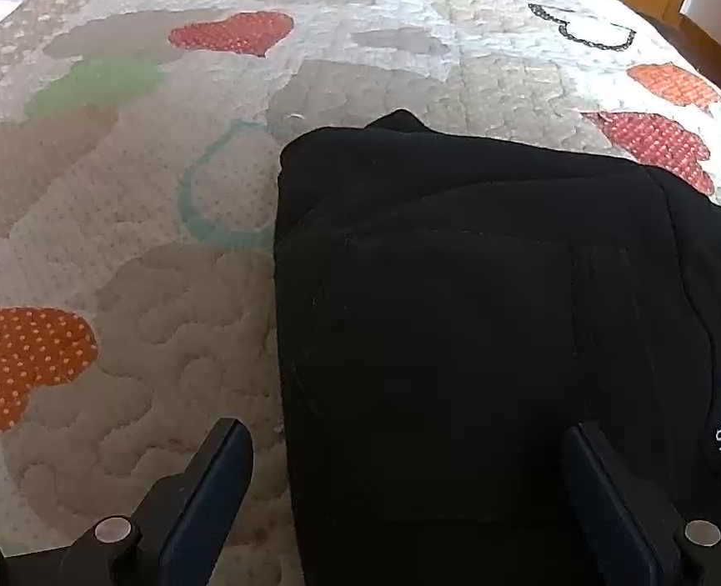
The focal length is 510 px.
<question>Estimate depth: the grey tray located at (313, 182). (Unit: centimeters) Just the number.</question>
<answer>Grey tray not found</answer>
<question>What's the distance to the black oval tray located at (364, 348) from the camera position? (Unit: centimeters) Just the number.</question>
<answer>Not in frame</answer>
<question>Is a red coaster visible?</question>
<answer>No</answer>
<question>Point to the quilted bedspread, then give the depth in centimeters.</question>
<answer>(95, 160), 22.5 centimeters</answer>
